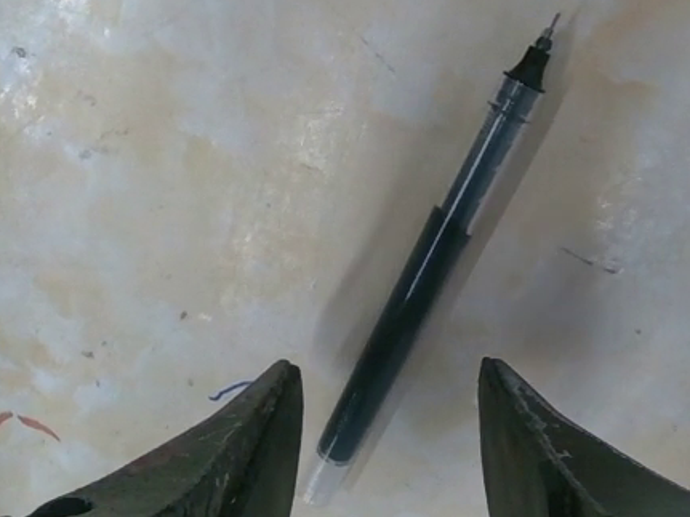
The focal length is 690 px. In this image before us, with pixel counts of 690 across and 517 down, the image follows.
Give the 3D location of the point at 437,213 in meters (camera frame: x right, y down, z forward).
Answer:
(0.020, -0.009, 0.145)

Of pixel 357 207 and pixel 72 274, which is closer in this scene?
pixel 357 207

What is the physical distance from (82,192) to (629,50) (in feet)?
0.395

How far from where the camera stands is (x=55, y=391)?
0.182 metres

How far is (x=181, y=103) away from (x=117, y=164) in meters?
0.021

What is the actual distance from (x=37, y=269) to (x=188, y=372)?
43 mm

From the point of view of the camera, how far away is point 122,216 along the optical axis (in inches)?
6.37

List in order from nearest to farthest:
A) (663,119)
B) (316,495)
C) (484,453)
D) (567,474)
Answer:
(567,474)
(663,119)
(484,453)
(316,495)

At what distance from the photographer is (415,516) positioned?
0.173 metres

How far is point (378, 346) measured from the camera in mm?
155

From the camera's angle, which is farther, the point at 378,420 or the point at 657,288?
the point at 378,420

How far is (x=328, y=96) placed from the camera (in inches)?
5.63

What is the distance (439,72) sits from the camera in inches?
5.39

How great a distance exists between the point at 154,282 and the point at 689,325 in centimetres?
12.1

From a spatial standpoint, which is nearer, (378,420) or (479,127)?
(479,127)

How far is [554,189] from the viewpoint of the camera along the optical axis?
14.0 centimetres

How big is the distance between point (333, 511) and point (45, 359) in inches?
3.24

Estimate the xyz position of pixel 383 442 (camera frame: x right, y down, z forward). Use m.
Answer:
(0.010, 0.045, 0.168)

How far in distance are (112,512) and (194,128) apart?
0.096m

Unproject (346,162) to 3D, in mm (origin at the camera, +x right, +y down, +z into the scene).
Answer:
(1, -20, 147)

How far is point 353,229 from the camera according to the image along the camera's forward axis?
0.151m

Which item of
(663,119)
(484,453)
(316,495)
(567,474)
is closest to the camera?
(567,474)

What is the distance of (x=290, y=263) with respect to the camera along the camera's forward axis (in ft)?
0.515
